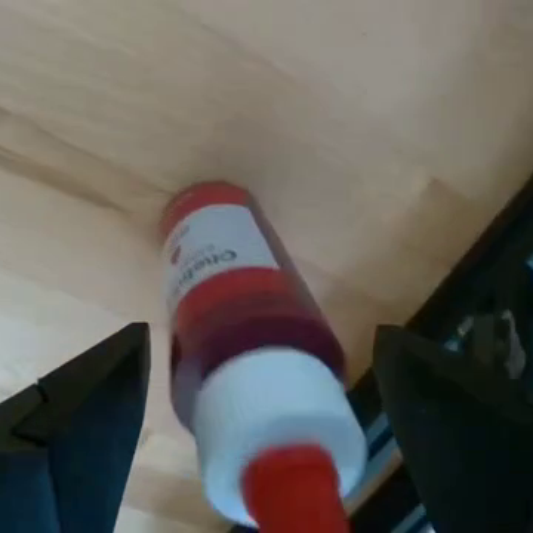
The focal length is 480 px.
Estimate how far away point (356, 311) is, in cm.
18.3
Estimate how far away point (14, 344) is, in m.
0.17
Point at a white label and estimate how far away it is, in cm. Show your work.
Pixel: (216, 243)
Edges: (167, 268), (259, 231)
Span in pixels = sqrt((259 - 167)**2 + (268 - 231)**2) = 99 px
Real span ~ 2.5 cm
Depth = focal length * real span / span in pixels = 480 * 2.5 / 99 = 12.1 cm
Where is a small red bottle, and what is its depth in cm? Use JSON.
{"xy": [259, 399], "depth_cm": 7.4}
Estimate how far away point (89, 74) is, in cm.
13.2
